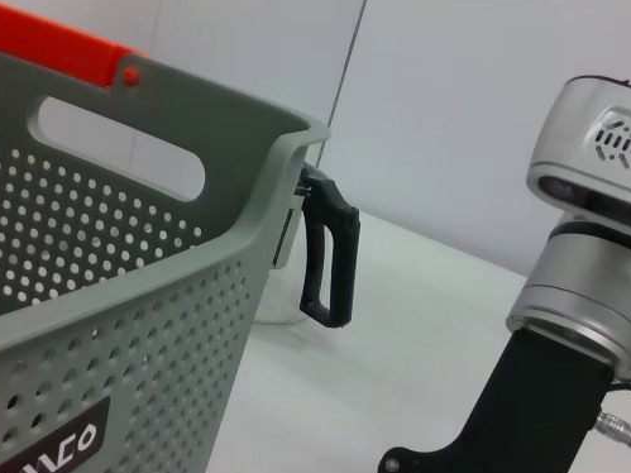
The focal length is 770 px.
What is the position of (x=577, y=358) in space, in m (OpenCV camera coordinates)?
(0.103, 0.048, 0.310)

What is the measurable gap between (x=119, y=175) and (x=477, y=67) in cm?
59.5

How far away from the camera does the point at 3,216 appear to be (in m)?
0.43

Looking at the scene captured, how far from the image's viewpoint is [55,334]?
0.19 metres

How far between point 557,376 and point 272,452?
0.616 feet

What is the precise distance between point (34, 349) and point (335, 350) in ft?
1.32

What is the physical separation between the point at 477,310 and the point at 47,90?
0.48 meters

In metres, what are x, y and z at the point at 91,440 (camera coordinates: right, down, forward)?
(-0.070, 0.064, 0.238)

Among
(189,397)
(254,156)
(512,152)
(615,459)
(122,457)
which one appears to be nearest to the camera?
(122,457)

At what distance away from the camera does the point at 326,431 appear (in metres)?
0.47

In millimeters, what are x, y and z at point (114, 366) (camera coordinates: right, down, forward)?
(-62, 40, 235)

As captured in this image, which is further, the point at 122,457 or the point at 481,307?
the point at 481,307

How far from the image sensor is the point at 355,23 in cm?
94.2

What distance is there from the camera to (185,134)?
15.21 inches

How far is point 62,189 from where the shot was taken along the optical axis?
421 millimetres

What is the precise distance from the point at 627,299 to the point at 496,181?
61.7 centimetres

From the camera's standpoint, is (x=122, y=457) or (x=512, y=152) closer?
(x=122, y=457)

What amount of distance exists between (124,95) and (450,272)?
0.52 meters

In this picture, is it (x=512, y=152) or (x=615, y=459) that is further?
(x=512, y=152)

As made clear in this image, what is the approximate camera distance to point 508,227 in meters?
0.93

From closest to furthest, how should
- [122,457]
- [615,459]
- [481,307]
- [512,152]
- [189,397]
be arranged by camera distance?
[122,457]
[189,397]
[615,459]
[481,307]
[512,152]

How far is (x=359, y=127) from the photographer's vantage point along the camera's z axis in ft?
3.18

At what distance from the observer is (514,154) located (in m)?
0.91
